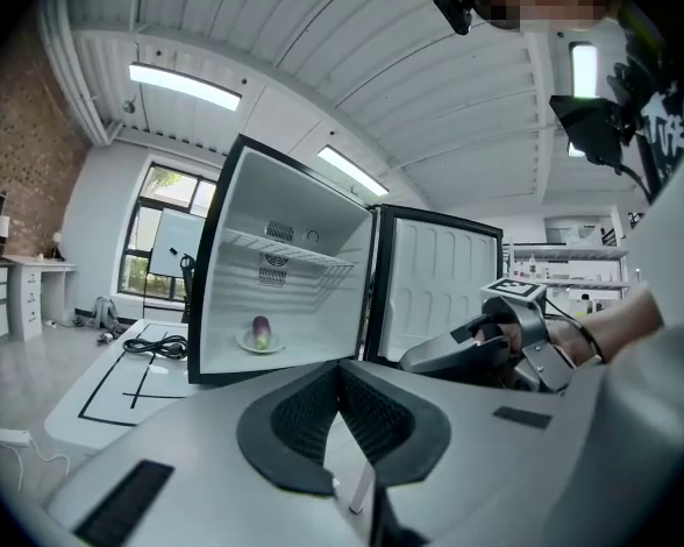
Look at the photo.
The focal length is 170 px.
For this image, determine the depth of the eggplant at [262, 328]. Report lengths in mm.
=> 417
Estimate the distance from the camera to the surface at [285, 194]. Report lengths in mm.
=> 421
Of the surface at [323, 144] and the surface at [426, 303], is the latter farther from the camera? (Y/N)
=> N
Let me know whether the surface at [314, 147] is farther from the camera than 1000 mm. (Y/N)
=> Y
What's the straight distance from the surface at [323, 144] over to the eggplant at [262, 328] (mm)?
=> 2578
